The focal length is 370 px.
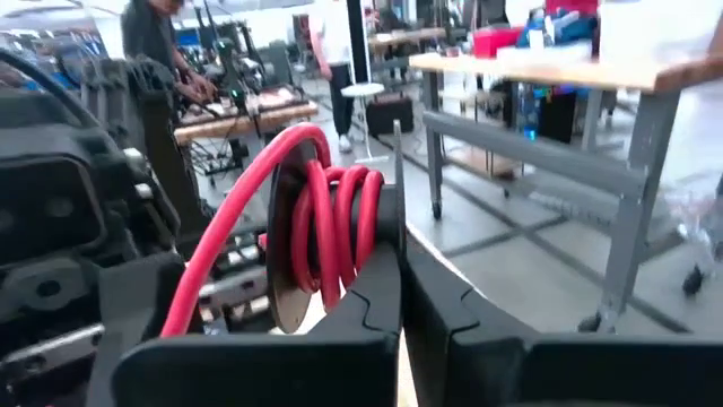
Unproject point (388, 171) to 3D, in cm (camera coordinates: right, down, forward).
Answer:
(26.0, -27.1, 336.4)

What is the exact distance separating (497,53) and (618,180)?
701 millimetres

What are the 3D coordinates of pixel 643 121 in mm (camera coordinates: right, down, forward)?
(806, -224, 1023)

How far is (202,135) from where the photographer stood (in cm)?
198.9

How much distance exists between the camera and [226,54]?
217.3cm

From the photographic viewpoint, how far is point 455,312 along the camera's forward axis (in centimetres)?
6.5

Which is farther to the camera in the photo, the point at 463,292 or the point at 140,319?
the point at 140,319

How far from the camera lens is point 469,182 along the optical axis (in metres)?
2.908

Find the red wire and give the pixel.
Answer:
(328, 221)

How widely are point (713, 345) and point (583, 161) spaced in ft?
4.588

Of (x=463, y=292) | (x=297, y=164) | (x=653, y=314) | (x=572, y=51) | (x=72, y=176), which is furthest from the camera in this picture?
(x=653, y=314)

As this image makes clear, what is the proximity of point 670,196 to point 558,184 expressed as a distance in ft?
1.244

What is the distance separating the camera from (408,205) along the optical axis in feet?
8.810

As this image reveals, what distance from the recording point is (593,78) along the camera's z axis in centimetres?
106.3

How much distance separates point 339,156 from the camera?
3.823 m

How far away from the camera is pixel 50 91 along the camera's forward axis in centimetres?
18.9

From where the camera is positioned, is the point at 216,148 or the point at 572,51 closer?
the point at 572,51

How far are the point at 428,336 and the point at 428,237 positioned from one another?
7.258 feet
